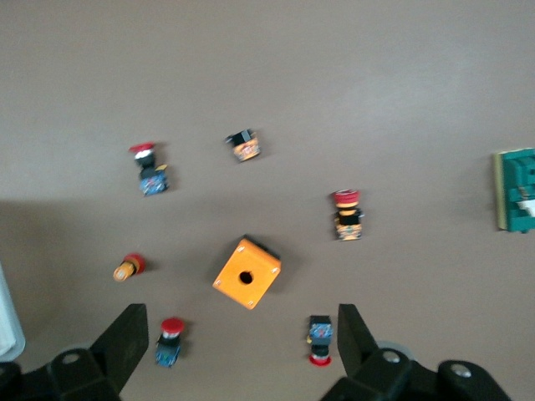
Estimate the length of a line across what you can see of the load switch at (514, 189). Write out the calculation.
Physical size: about 12.2 cm
Edges: (514, 149), (514, 231)
Apparent size = 231 - 149 = 82 px
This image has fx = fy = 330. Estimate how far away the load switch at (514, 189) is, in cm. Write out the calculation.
Depth = focal length * physical size / apparent size = 330 * 12.2 / 82 = 49.1 cm
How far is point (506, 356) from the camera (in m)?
0.547
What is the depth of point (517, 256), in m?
0.513
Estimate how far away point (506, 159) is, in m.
0.467
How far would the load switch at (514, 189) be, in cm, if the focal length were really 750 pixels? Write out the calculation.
Depth = focal length * physical size / apparent size = 750 * 12.2 / 82 = 111.6 cm
